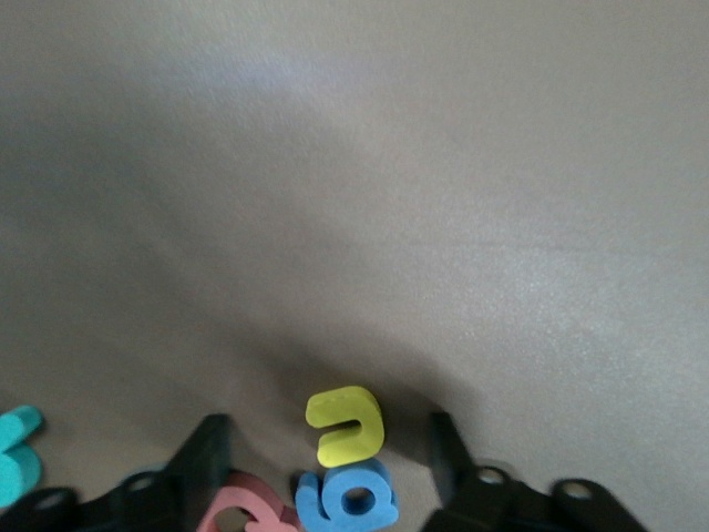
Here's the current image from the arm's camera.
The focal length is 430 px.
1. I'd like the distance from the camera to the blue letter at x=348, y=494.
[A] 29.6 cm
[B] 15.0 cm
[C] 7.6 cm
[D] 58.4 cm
B
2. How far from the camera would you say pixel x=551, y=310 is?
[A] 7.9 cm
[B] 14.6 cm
B
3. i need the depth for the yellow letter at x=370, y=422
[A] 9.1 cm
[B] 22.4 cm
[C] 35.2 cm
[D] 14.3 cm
D
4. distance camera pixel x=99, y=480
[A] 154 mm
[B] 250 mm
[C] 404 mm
A
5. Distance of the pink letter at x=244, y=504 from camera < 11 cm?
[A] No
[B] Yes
A
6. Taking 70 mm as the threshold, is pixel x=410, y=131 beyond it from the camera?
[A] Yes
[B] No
A
